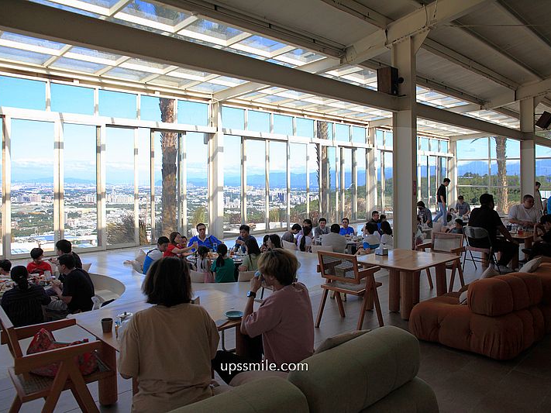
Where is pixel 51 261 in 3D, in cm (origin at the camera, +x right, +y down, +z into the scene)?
(-402, 99, 734)

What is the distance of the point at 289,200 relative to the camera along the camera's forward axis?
14.9 meters

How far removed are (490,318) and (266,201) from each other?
10.8 m

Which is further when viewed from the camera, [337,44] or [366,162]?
[366,162]

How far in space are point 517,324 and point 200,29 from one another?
6.32 metres

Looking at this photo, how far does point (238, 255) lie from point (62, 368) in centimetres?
504

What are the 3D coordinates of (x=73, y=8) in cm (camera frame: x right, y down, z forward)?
(-307, -300, 621)

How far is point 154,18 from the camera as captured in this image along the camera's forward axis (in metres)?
6.72

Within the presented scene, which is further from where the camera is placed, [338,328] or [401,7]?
[401,7]

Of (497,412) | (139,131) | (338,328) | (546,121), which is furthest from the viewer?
(546,121)

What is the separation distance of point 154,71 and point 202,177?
3.66m

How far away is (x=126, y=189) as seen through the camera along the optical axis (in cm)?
1103

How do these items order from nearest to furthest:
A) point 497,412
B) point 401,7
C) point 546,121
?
point 497,412, point 401,7, point 546,121

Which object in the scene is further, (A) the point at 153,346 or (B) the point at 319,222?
(B) the point at 319,222

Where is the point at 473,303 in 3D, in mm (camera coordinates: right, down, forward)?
(1810, 885, 3840)

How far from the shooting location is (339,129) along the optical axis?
54.5 ft

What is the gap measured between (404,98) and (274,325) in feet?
21.6

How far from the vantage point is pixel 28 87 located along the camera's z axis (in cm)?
939

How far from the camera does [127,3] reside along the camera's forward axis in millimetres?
5990

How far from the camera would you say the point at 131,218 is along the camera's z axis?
1117 cm

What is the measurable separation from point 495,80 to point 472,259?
5620mm

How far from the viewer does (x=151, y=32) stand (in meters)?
4.86

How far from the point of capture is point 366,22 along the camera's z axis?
708 centimetres
